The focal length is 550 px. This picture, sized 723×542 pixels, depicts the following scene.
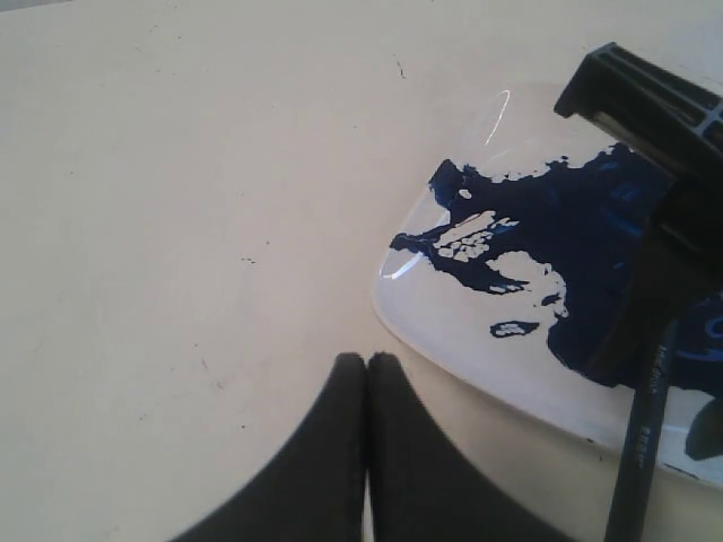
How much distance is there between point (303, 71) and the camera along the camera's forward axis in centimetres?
47.4

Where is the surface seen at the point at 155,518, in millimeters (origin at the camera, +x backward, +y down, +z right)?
(-229, 111, -83)

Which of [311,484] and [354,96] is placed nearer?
[311,484]

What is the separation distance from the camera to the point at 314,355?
0.275 m

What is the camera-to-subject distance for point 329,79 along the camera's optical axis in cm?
46.1

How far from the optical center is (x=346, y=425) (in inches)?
3.40

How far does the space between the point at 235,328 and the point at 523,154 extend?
0.209 meters

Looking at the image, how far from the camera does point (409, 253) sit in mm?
296

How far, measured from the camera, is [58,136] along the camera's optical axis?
0.435 m

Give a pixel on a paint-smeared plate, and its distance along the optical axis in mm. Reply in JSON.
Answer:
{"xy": [452, 339], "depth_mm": 269}

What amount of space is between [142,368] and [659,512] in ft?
0.770

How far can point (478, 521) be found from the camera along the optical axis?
0.063 m

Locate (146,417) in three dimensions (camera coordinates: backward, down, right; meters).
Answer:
(-0.260, 0.080, -0.099)

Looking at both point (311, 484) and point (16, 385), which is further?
point (16, 385)

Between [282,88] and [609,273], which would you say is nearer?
[609,273]

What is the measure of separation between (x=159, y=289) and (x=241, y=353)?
70 millimetres

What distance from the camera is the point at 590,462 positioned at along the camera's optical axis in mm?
230

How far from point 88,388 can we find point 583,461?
228mm
